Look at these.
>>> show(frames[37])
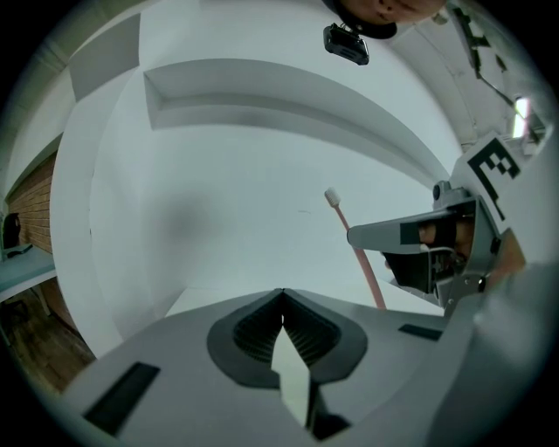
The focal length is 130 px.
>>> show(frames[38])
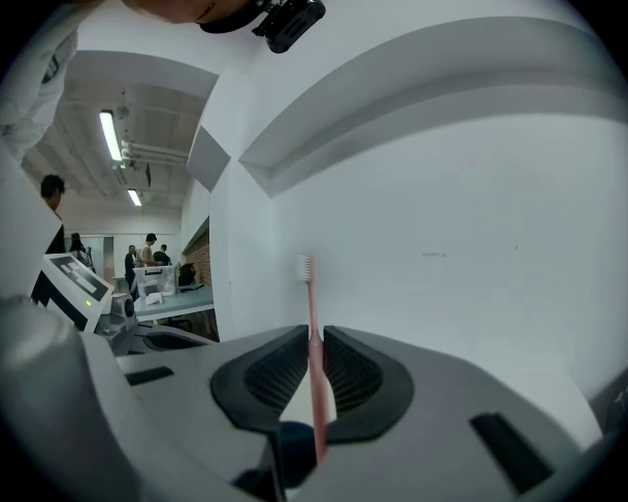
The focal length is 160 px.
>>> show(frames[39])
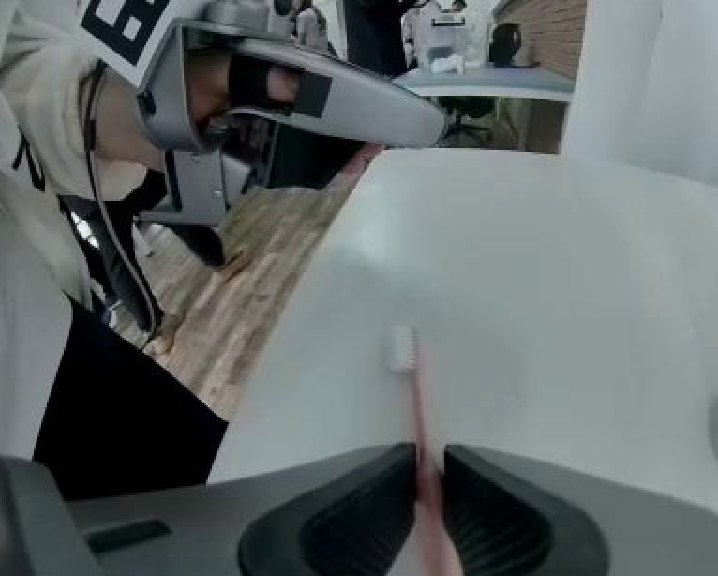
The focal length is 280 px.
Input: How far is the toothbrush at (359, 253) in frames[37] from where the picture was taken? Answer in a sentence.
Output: It's roughly 12.7 centimeters from the lens.
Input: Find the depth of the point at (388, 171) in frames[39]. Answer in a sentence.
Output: It's roughly 28.6 centimeters from the lens.
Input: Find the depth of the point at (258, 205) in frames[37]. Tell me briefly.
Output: Depth: 39.7 centimeters.
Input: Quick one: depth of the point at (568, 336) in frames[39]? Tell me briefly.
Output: Close to 12.0 centimeters.
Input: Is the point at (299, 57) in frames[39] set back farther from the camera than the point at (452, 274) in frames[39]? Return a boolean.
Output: false
